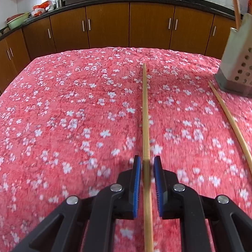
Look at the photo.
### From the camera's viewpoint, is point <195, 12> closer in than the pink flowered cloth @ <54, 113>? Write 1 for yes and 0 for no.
0

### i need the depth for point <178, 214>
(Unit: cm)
6.3

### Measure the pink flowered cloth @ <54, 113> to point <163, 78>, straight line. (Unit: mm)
171

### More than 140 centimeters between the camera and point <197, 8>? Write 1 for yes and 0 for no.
0

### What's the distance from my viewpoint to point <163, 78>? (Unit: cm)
21.2

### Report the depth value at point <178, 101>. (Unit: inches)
7.0

